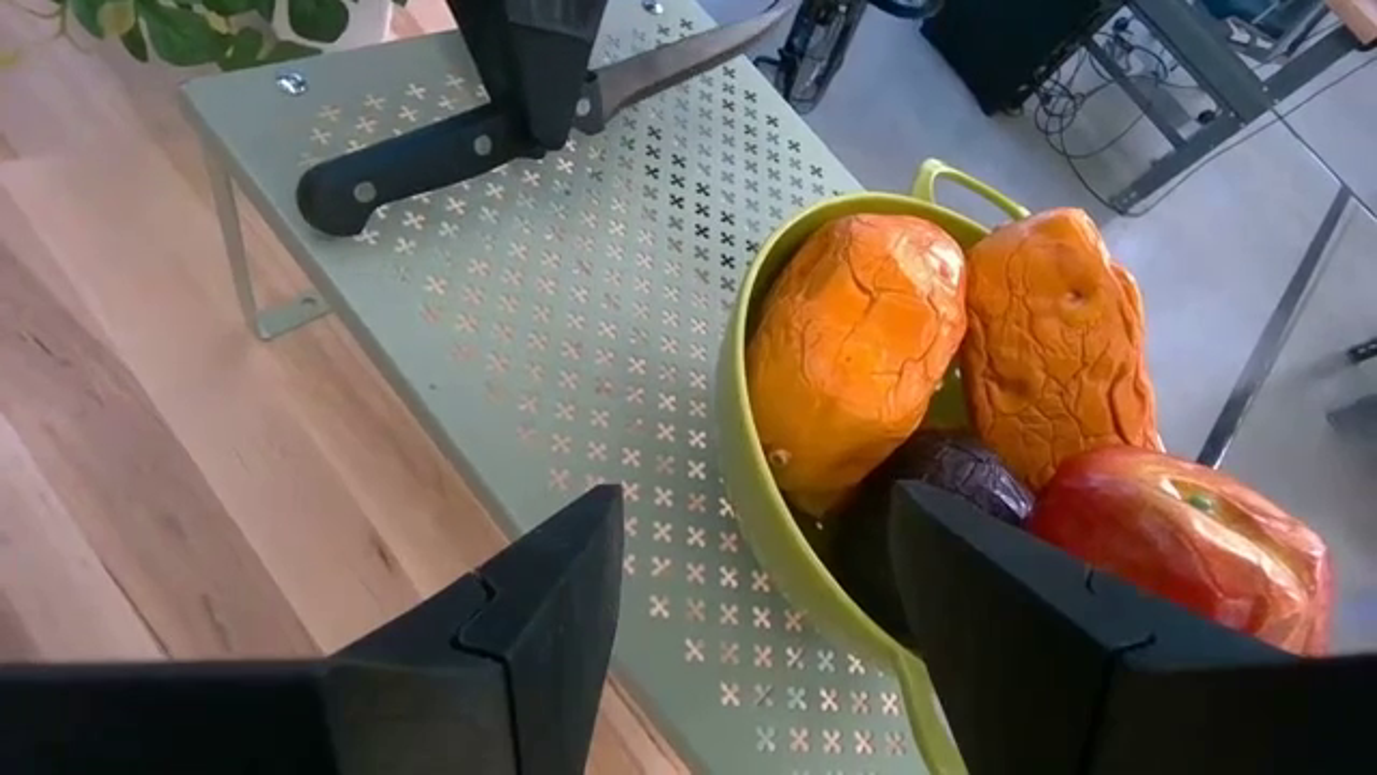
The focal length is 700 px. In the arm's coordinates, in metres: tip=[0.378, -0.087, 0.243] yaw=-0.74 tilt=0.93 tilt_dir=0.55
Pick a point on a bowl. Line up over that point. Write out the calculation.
Bowl: at (801, 565)
Spot straight below the gripper: (529, 689)
Gap right in the picture ≈ 0.028 m
Gap up in the picture ≈ 0.005 m
Picture right, in the arm's axes = (cos(yaw), sin(yaw)) = (cos(-0.74), sin(-0.74)) = (0.738, -0.674)
Picture up, in the arm's axes = (-sin(yaw), cos(yaw)) = (0.674, 0.738)
Move = gap right × picture right + gap up × picture up = 0.028 × (0.738, -0.674) + 0.005 × (0.674, 0.738) = (0.024, -0.015) m
Goal = tip + move = (0.378, -0.087) + (0.024, -0.015) = (0.402, -0.102) m
Length of the move = √(0.024² + (-0.015)²) = 0.028 m
Lined up before the move (within 0.02 m)? 0.028 ≥ 0.02, so no
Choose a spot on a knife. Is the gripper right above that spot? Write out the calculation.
Knife: at (465, 132)
Spot straight below the gripper: (529, 689)
Gap right in the picture ≈ -0.065 m
Gap up in the picture ≈ 0.141 m
Picture right, in the arm's axes = (cos(yaw), sin(yaw)) = (cos(-0.74), sin(-0.74)) = (0.738, -0.674)
Picture up, in the arm's axes = (-sin(yaw), cos(yaw)) = (0.674, 0.738)
Move = gap right × picture right + gap up × picture up = -0.065 × (0.738, -0.674) + 0.141 × (0.674, 0.738) = (0.047, 0.148) m
Goal = tip + move = (0.378, -0.087) + (0.047, 0.148) = (0.425, 0.061) m
Length of the move = √(0.047² + 0.148²) = 0.155 m
Lined up (within 0.02 m)? 0.155 ≥ 0.02, so no
